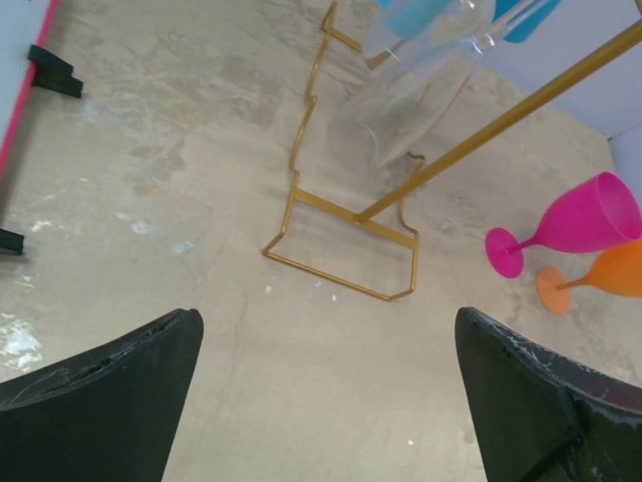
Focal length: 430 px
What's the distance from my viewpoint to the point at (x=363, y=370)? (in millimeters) The range from the camera to the point at (x=363, y=370) is 431 millimeters.
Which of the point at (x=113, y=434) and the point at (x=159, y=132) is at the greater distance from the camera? Measured from the camera, the farther of the point at (x=113, y=434) and the point at (x=159, y=132) is the point at (x=159, y=132).
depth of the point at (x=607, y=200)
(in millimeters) The z-distance from the camera to the point at (x=607, y=200) is 481 millimeters.
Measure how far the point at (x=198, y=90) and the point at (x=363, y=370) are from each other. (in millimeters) The point at (x=363, y=370) lies at a distance from the point at (x=198, y=90) of about 332 millimeters.
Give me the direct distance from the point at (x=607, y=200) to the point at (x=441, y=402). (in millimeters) The segment joining the point at (x=607, y=200) and the point at (x=441, y=402) has a length of 303 millimeters.
